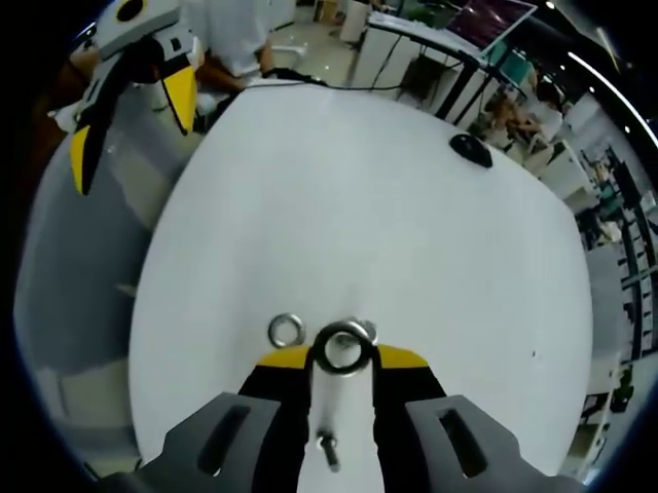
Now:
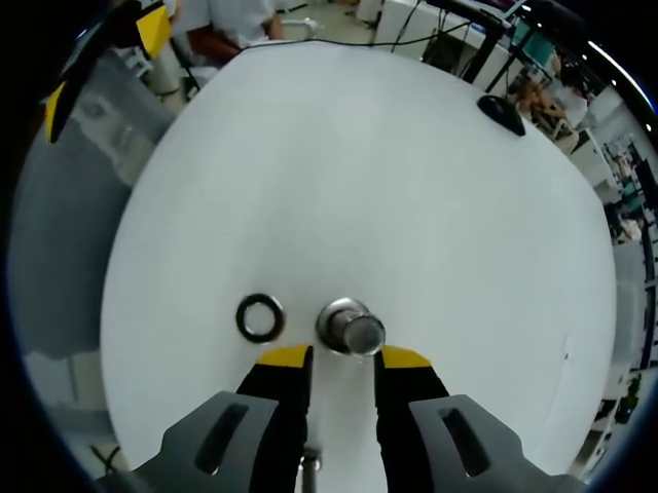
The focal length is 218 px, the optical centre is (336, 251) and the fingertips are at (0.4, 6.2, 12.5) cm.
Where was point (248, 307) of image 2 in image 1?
[277, 325]
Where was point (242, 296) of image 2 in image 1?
[270, 316]
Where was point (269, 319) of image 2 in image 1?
[293, 333]
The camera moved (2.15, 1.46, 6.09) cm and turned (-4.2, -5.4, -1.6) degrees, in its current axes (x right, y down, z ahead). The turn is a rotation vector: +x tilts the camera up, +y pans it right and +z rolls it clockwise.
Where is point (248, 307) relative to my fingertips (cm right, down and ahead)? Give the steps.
In image 1: (277, 325)
Lens distortion: small
Corrected for the turn = (277, 325) rotated by (4.2, 5.4, 1.6) degrees = (298, 305)
Disparity in x = 298 - 248 = 50 px
Pixels from centre = 298 - 336 = -38 px
Depth = (focal length * move right - pixels from centre * move ahead) / disparity = (218 * 2.15 - (-38) * 6.09) / 50 = (468.7 - (-231.42)) / 50 = 700.12 / 50 = 14.0 cm
Right of the camera: about -6.2 cm
Down from the camera: about 3.9 cm
Offset = (right, down, depth) - fingertips = (-6.2, 3.9, 14.0) - (0.4, 6.2, 12.5) = (-6.6, -2.3, 1.5) cm
Would closing now pinch that exact spot? no
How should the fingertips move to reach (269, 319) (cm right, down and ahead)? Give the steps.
In image 1: (293, 333)
Lens distortion: small
Corrected for the turn = (293, 333) rotated by (4.2, 5.4, 1.6) degrees = (313, 313)
Disparity in x = 313 - 269 = 44 px
Pixels from centre = 313 - 336 = -23 px
Depth = (focal length * move right - pixels from centre * move ahead) / disparity = (218 * 2.15 - (-23) * 6.09) / 44 = (468.7 - (-140.07)) / 44 = 608.77 / 44 = 13.8 cm
Right of the camera: about -4.6 cm
Down from the camera: about 4.7 cm
Offset = (right, down, depth) - fingertips = (-4.6, 4.7, 13.8) - (0.4, 6.2, 12.5) = (-5.0, -1.5, 1.3) cm
Would closing now pinch that exact spot? no
